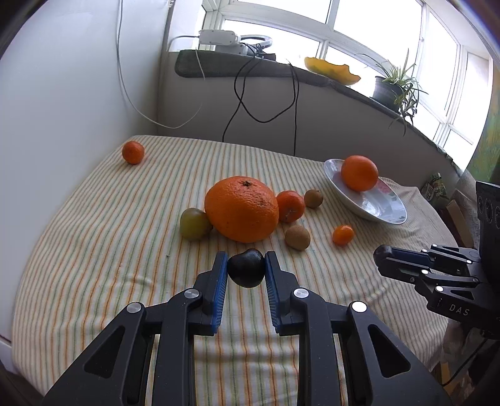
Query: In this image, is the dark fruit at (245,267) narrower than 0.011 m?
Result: No.
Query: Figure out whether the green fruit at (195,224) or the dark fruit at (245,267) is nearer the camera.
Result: The dark fruit.
